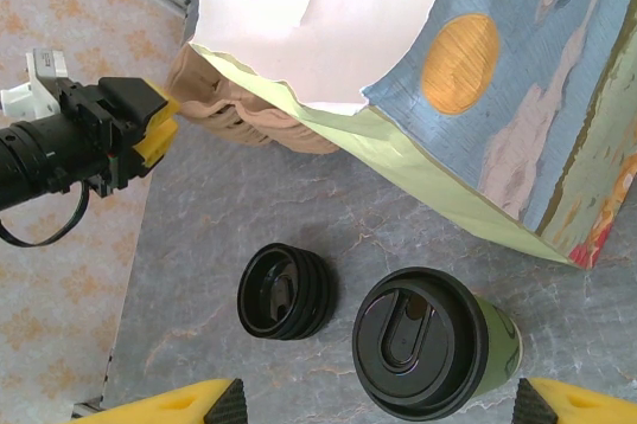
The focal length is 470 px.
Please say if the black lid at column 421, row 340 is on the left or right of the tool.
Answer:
Going by the photo, right.
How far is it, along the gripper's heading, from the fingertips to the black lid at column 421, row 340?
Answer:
0.135 m in the pointing direction.
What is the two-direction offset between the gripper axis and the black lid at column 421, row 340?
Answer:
Move 0.024 m to the right and 0.098 m down.
